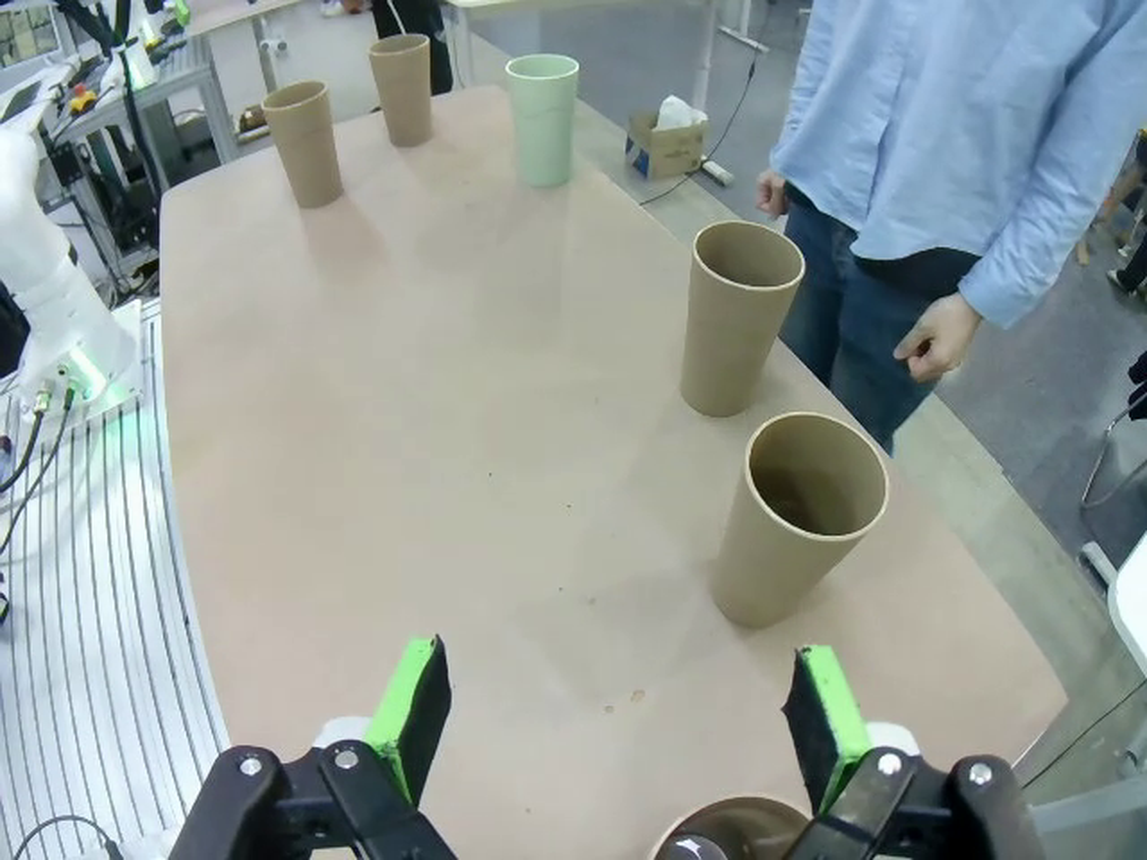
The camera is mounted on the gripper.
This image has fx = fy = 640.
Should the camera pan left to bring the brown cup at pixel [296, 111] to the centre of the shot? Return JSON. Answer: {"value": "yes"}
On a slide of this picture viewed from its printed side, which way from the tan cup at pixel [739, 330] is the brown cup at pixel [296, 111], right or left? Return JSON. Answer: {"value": "left"}
